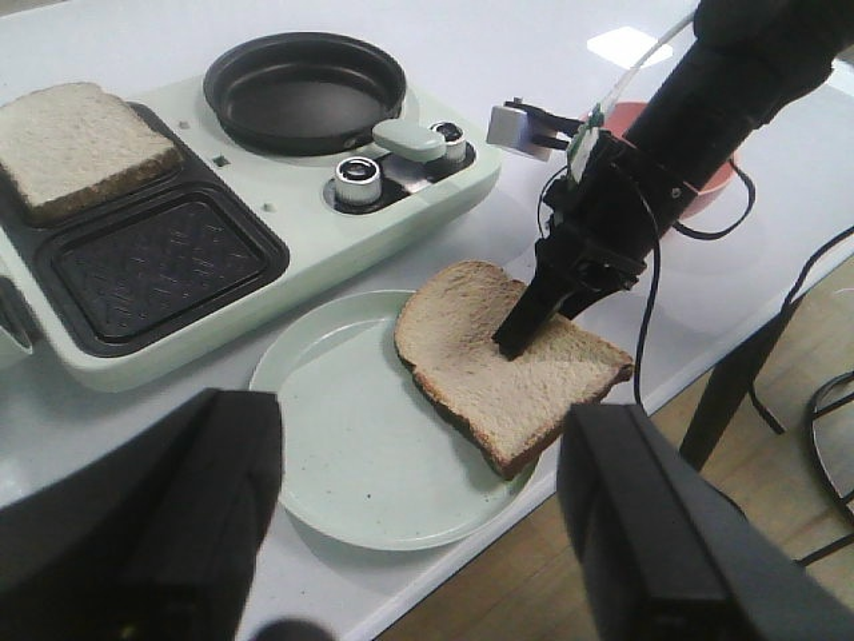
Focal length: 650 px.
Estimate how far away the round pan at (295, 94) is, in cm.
52.3
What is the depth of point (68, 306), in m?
0.40
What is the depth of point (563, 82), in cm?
72.6
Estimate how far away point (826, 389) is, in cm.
144.8
